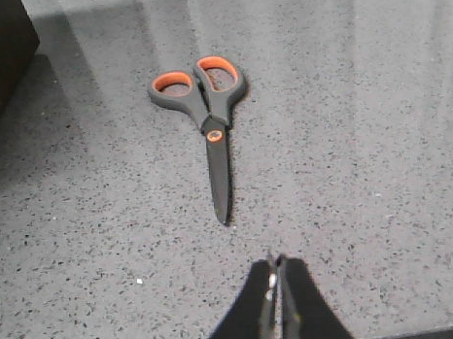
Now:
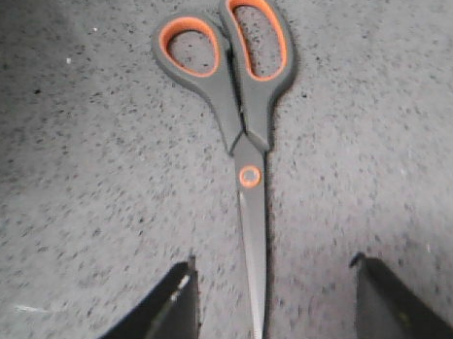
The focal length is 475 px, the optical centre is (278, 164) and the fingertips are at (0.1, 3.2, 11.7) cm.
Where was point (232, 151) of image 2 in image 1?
[203, 129]
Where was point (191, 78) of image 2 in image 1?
[173, 98]
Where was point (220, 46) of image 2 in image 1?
[193, 81]
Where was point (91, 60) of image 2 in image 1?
[106, 107]
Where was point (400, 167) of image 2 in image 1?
[323, 123]
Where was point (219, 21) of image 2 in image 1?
[192, 71]
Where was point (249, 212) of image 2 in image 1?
[215, 153]
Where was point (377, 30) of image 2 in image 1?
[302, 66]
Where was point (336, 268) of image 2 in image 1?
[281, 177]
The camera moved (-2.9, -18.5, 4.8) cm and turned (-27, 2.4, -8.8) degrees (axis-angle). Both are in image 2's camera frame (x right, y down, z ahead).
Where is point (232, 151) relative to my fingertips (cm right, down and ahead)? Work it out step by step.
In image 1: (203, 129)
Lens distortion: small
Corrected for the turn = (203, 129) rotated by (27, -2.4, 8.8) degrees = (194, -140)
Parallax in y = -140 - 151 = -291 px
Pixels from centre = -140 - 164 = -304 px
Depth = (focal length · move down - pixels from centre · move ahead) / parallax = (475 · (-18.5) - (-304) · 4.8) / (-291) = (-8787.5 - (-1459.2)) / (-291) = -7328.3 / (-291) = 25.2 cm
Right of the camera = (x - centre x) · depth / focal length = (232 - 278) · 25.2 / 475 = -2.4 cm
Down from the camera = (y - centre y) · depth / focal length = (151 - 164) · 25.2 / 475 = -0.7 cm
Offset = (right, down, depth) - fingertips = (-2.4, -0.7, 25.2) - (0.1, 3.2, 11.7) = (-2.5, -3.9, 13.5) cm
Between the fingers? no
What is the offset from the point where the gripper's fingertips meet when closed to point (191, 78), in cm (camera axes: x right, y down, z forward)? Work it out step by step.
In image 1: (173, 98)
Lens distortion: small
Corrected for the turn = (173, 98) rotated by (27, -2.4, 8.8) degrees = (160, -192)
Parallax in y = -192 - 78 = -270 px
Pixels from centre = -192 - 164 = -356 px
Depth = (focal length · move down - pixels from centre · move ahead) / parallax = (475 · (-18.5) - (-356) · 4.8) / (-270) = (-8787.5 - (-1708.8)) / (-270) = -7078.7 / (-270) = 26.2 cm
Right of the camera = (x - centre x) · depth / focal length = (191 - 278) · 26.2 / 475 = -4.8 cm
Down from the camera = (y - centre y) · depth / focal length = (78 - 164) · 26.2 / 475 = -4.7 cm
Offset = (right, down, depth) - fingertips = (-4.8, -4.7, 26.2) - (0.1, 3.2, 11.7) = (-4.9, -7.9, 14.5) cm
Between the fingers? no
